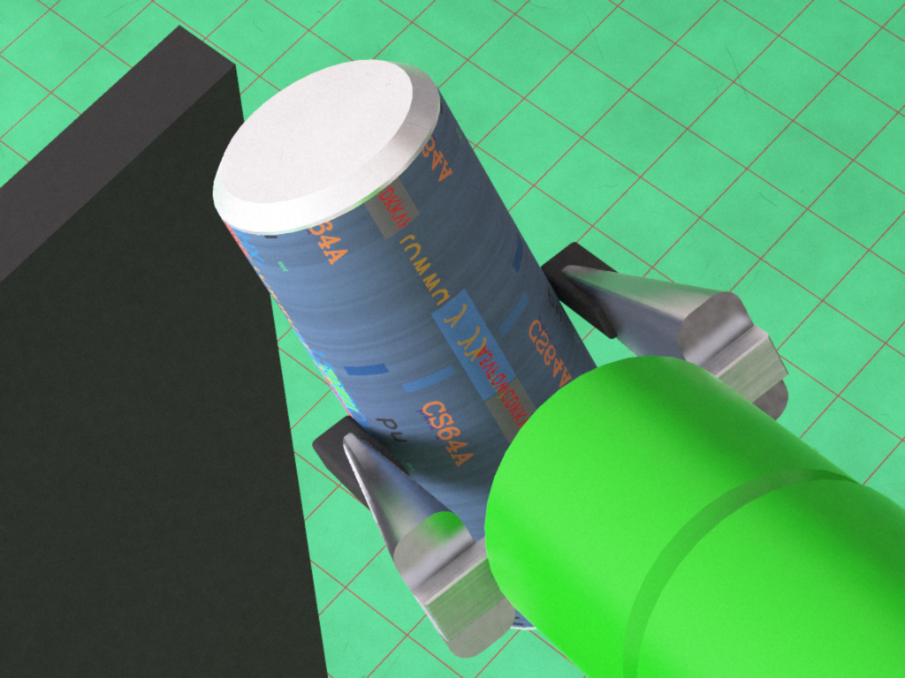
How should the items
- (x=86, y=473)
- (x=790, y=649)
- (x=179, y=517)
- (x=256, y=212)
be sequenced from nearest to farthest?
(x=790, y=649)
(x=256, y=212)
(x=86, y=473)
(x=179, y=517)

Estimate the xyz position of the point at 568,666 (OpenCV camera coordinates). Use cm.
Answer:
(6.4, 17.9, 165.0)

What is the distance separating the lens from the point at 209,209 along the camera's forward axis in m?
0.81

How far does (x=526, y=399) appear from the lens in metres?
0.65

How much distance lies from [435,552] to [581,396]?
46 mm

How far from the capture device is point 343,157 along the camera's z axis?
2.027 ft

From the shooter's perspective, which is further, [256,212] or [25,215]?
[25,215]

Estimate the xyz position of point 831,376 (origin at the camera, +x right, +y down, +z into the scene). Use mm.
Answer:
(218, 22, 1738)

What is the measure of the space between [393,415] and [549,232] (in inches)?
45.32

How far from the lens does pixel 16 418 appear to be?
2.607 feet

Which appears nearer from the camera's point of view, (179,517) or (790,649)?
(790,649)

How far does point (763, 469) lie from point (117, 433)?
332 millimetres

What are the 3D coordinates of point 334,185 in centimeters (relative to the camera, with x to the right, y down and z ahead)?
(-2.4, -3.1, 61.2)

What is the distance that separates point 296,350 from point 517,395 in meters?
1.11

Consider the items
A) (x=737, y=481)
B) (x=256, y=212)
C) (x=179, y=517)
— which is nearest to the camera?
(x=737, y=481)

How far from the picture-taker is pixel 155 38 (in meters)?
1.88

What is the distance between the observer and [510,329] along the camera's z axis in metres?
0.64

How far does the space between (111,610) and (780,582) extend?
0.43m

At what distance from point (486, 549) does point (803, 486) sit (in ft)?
0.26

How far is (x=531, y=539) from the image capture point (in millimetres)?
578

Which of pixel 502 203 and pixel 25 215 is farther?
pixel 25 215

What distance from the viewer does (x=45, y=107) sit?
6.069 feet

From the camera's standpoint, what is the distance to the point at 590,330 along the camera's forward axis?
1.76 meters
